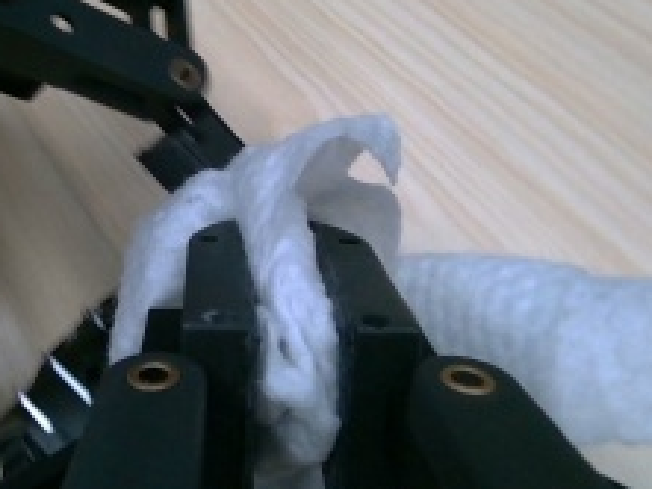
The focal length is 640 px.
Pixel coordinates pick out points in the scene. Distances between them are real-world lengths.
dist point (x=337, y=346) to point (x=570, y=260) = 11.1cm.
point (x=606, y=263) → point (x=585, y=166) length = 3.0cm.
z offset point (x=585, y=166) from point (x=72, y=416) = 9.2cm.
